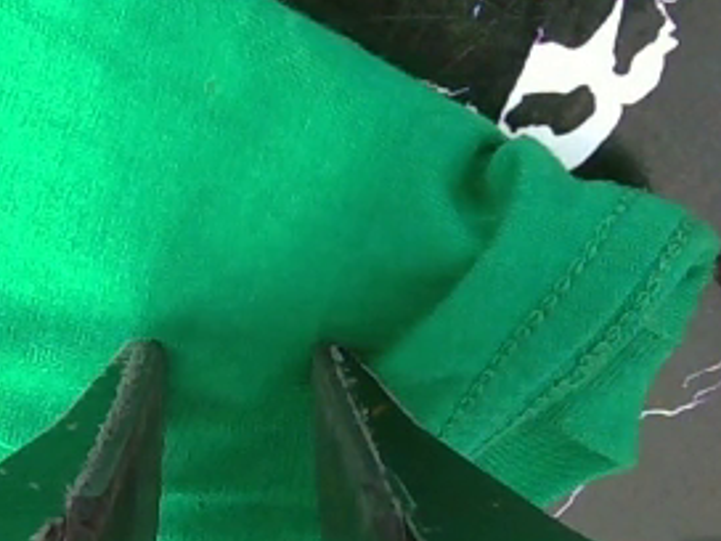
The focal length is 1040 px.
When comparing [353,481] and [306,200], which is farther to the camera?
[306,200]

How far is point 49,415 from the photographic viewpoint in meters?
0.15

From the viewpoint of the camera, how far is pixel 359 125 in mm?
134

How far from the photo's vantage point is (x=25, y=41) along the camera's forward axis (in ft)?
0.43

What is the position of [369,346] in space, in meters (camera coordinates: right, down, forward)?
(0.001, 0.010, 0.146)

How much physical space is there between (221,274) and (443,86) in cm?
3.9

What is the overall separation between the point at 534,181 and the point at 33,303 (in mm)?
71

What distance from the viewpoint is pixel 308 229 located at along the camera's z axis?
14.0cm

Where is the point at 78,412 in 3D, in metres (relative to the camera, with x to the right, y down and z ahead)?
(-0.031, 0.016, 0.113)

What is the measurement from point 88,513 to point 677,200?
9.4cm

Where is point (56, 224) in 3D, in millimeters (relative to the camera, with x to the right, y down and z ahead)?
(-42, -6, 140)

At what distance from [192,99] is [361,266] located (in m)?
0.03

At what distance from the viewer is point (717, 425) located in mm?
160

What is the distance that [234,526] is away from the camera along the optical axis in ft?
0.51

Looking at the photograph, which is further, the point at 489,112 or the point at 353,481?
the point at 489,112

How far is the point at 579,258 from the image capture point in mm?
140

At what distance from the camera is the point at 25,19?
5.06 inches

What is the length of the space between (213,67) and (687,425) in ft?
0.29

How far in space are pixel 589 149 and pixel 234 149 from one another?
48 millimetres

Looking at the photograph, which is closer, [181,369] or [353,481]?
[353,481]

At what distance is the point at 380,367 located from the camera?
144 mm
